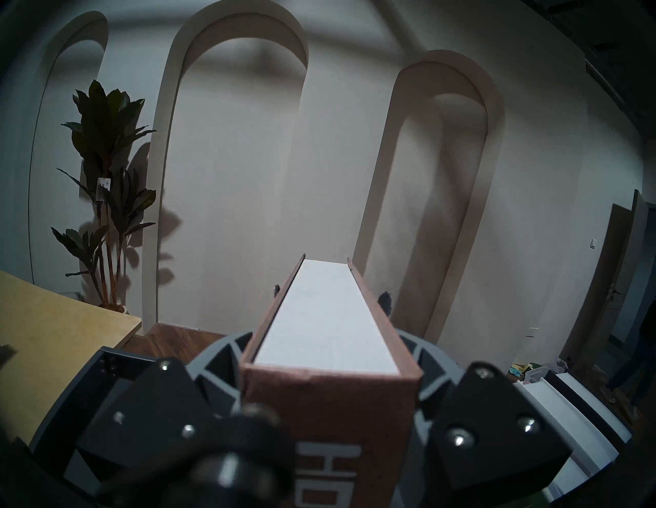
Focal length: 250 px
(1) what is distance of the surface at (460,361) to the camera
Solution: around 1.85 meters
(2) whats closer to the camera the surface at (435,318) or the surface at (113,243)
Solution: the surface at (113,243)
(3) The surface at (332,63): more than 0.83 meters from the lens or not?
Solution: yes
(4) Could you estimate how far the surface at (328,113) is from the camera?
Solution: around 1.32 meters
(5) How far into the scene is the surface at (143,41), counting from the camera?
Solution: around 1.10 meters
